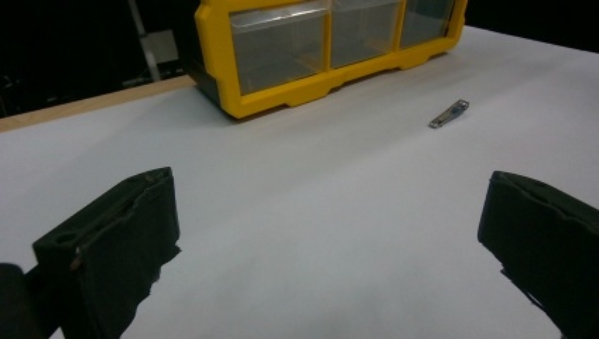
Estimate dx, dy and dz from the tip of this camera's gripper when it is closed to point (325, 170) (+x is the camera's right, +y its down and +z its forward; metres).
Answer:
(0.013, -0.006, 0.150)

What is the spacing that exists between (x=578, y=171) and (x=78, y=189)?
1.361ft

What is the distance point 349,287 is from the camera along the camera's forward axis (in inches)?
7.00

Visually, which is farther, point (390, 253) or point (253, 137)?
point (253, 137)

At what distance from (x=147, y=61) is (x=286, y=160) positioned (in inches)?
64.24

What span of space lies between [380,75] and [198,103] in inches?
9.60

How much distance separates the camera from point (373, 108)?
1.140 feet

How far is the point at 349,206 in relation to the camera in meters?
0.229

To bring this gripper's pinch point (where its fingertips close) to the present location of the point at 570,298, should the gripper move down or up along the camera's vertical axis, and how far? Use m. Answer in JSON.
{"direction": "down", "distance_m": 0.021}

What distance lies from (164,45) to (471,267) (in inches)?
69.00

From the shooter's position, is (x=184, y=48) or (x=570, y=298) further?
(x=184, y=48)

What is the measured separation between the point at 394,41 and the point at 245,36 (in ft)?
0.727

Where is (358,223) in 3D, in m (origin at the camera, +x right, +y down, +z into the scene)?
(0.042, 0.039, 0.215)

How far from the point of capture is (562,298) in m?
0.067

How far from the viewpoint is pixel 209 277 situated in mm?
184

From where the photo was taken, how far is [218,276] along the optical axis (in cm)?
18.4

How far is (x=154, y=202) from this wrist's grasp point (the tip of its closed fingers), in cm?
5.8

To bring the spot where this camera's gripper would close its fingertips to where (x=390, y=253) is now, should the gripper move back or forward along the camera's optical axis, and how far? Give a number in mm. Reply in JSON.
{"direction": "forward", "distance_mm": 83}

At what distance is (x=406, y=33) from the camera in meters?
0.420

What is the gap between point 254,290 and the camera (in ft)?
0.581

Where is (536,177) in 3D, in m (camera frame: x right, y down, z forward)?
(0.197, 0.007, 0.251)

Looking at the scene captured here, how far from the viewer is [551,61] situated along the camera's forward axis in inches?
17.83

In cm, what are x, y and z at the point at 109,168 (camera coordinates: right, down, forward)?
(-16.6, 0.0, 26.8)

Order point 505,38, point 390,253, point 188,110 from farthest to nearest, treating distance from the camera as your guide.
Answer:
1. point 505,38
2. point 188,110
3. point 390,253

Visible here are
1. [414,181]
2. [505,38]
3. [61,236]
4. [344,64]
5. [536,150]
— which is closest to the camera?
[61,236]

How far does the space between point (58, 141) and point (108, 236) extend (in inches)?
12.43
